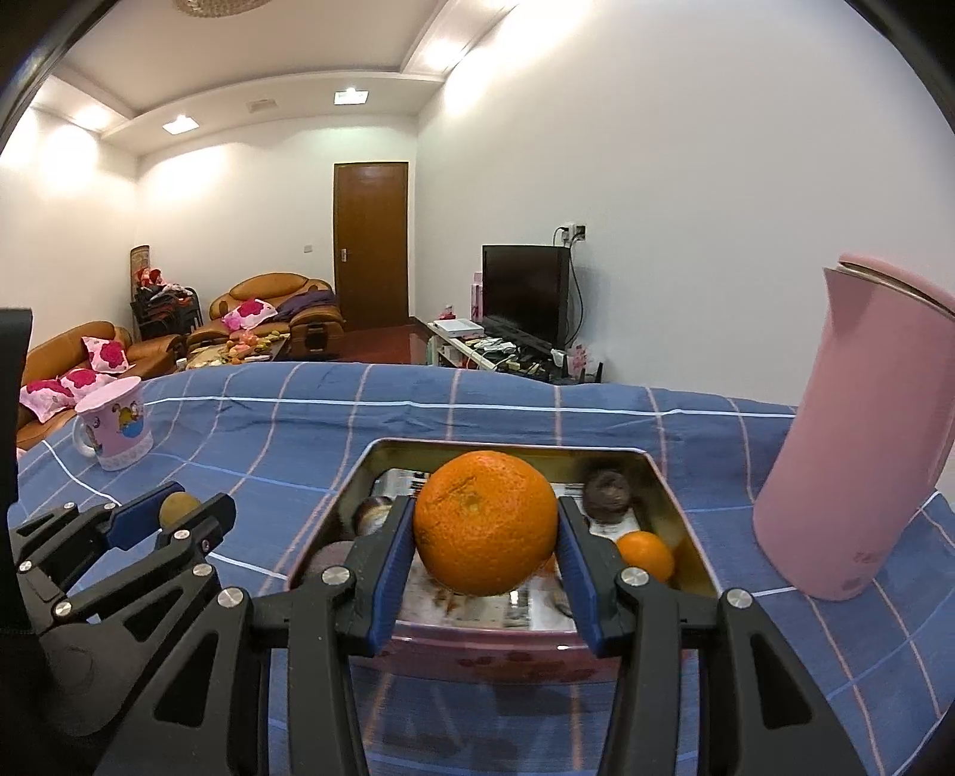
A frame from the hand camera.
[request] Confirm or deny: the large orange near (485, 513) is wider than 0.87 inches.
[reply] Yes
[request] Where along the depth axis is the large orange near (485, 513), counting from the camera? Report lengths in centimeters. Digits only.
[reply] 9.8
